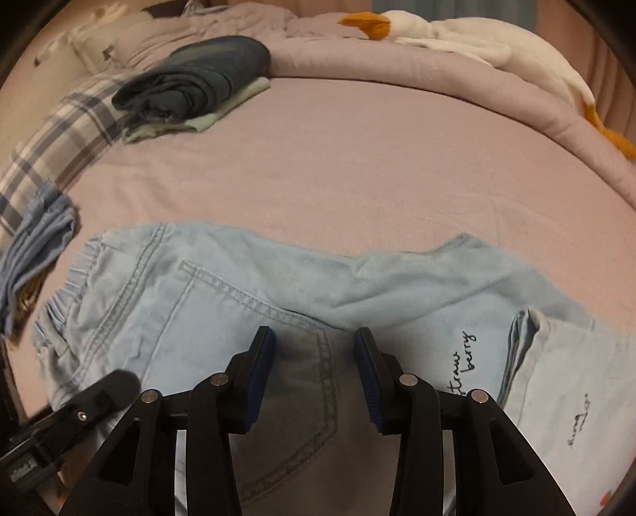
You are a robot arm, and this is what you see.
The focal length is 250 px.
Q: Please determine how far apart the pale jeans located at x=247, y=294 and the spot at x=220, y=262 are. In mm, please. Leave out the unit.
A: 25
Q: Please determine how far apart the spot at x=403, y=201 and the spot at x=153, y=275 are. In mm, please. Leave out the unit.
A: 171
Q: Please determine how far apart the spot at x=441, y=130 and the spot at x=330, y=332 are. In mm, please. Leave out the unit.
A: 257
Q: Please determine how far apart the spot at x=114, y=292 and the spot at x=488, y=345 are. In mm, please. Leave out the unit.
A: 208
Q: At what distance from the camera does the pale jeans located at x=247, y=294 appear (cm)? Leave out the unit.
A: 12.1
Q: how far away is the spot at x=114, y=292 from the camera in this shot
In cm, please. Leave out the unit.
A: 10.7
